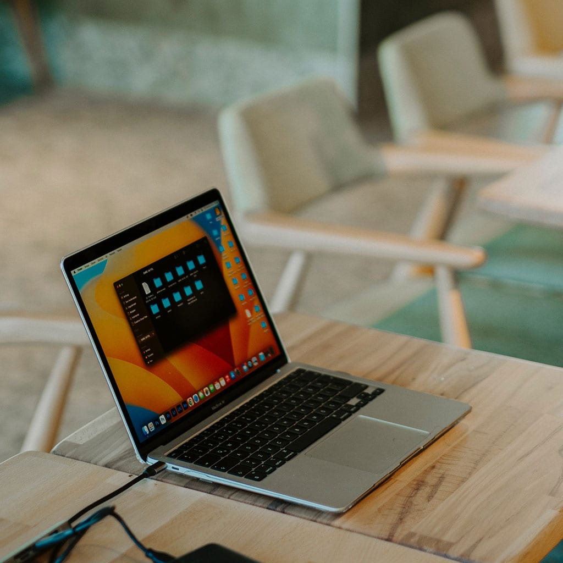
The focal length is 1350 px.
1. So how far away from us is the black keyboard key at pixel (313, 435) in this picture?
1.34 metres
